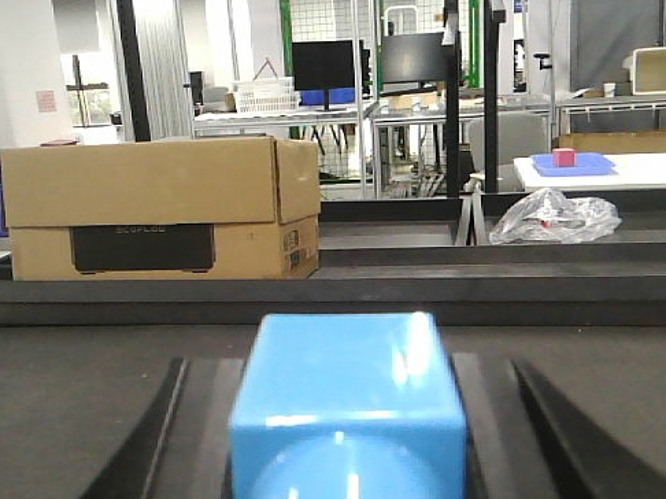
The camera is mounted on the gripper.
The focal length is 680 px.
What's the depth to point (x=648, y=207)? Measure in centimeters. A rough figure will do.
182cm
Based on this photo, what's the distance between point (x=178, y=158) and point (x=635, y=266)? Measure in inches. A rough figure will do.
30in
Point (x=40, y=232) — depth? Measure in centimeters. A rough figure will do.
109cm
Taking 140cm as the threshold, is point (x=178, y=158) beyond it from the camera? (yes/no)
no
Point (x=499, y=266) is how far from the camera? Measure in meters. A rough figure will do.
1.19m
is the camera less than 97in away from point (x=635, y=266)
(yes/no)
yes
